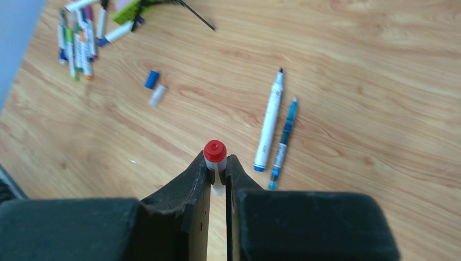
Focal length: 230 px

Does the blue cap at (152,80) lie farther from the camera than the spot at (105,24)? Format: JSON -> {"value": false}
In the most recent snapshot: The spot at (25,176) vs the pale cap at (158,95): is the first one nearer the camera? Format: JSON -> {"value": false}
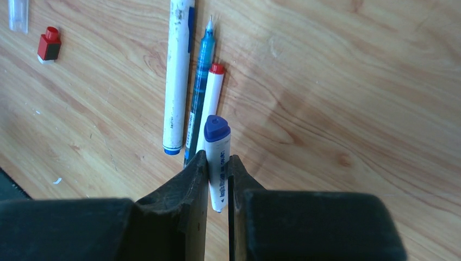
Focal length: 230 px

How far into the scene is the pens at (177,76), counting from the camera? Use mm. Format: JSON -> {"value_mm": 158}
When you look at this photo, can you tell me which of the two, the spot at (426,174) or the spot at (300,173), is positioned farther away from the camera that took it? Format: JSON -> {"value": "spot at (300,173)"}
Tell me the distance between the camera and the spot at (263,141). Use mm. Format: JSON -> {"value_mm": 158}
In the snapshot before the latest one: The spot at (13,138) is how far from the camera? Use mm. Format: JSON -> {"value_mm": 589}
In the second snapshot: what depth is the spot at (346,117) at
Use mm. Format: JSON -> {"value_mm": 129}
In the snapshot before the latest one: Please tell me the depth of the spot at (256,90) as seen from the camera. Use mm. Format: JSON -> {"value_mm": 328}
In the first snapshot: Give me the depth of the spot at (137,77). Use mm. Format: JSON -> {"value_mm": 432}
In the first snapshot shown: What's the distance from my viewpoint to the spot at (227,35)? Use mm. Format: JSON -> {"value_mm": 362}
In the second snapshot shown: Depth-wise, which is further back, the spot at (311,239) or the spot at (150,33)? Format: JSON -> {"value": "spot at (150,33)"}
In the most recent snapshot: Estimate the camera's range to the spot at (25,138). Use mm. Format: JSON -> {"value_mm": 342}
